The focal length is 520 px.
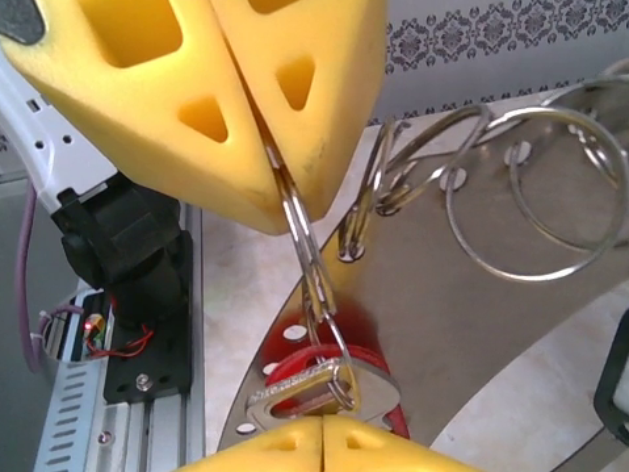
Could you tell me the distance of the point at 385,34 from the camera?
0.077m

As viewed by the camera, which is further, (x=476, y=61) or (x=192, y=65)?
(x=476, y=61)

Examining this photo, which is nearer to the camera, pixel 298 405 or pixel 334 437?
pixel 334 437

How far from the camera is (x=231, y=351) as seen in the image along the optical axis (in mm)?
441

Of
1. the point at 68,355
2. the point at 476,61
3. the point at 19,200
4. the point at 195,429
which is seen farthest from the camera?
the point at 476,61

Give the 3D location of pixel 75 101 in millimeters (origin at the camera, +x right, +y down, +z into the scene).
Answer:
(-29, -16, 63)

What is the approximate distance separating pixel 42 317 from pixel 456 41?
0.609 meters

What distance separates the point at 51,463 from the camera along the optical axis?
385mm

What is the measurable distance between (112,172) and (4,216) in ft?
1.134

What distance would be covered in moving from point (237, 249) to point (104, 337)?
15.3 cm

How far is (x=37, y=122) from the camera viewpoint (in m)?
0.358

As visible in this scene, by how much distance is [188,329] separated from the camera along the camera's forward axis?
0.455 meters

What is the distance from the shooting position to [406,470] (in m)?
0.069

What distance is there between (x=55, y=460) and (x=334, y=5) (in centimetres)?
42.7

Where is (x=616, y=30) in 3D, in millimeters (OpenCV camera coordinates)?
(437, -296, 738)

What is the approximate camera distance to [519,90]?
30.39 inches

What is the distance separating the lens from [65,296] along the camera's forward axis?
522 millimetres

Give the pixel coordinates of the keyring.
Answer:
(300, 241)
